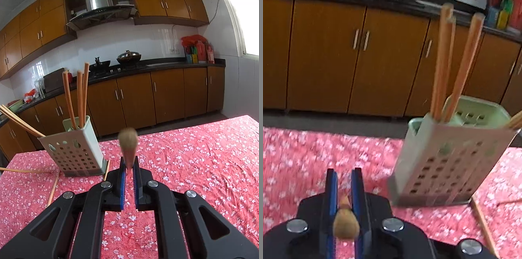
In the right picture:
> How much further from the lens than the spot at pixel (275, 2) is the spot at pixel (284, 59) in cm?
19.5 centimeters.
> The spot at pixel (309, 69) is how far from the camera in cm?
132.1 centimeters.
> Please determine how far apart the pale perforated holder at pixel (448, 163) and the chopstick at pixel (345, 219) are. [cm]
23.4 centimeters.
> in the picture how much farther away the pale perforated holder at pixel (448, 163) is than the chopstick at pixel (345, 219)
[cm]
21.8 centimeters.
